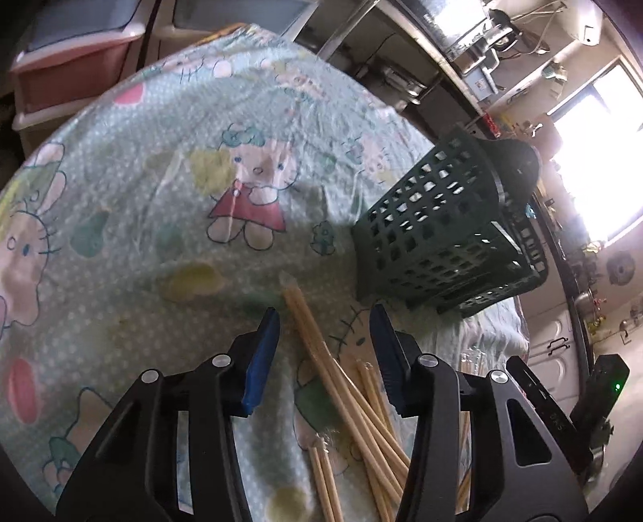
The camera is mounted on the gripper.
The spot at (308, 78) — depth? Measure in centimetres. 30.5 cm
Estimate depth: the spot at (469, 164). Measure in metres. 0.115 m
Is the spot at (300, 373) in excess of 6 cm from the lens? Yes
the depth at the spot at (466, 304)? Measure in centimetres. 22.4 cm
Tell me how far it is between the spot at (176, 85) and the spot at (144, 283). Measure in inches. 7.1 in
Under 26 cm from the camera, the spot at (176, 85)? Yes
